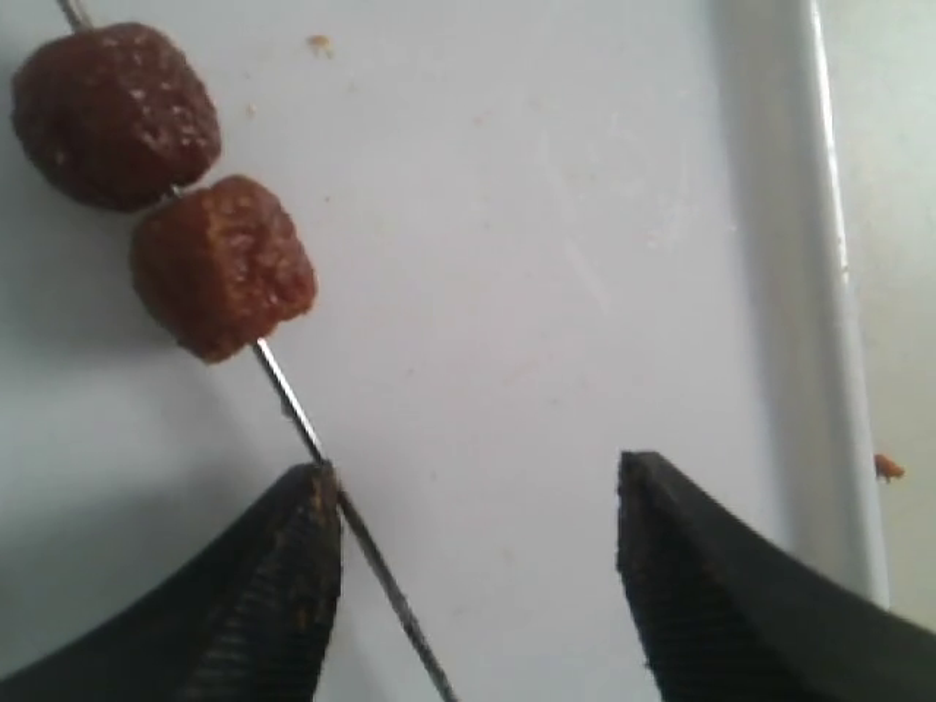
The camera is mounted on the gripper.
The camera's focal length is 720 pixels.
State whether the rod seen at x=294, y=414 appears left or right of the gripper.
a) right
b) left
b) left
